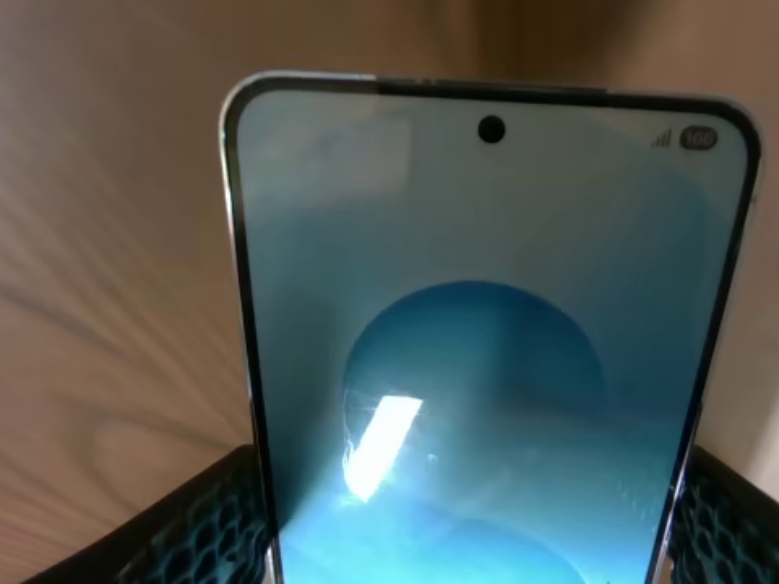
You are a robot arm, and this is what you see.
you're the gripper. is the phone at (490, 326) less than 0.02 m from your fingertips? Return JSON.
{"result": false}

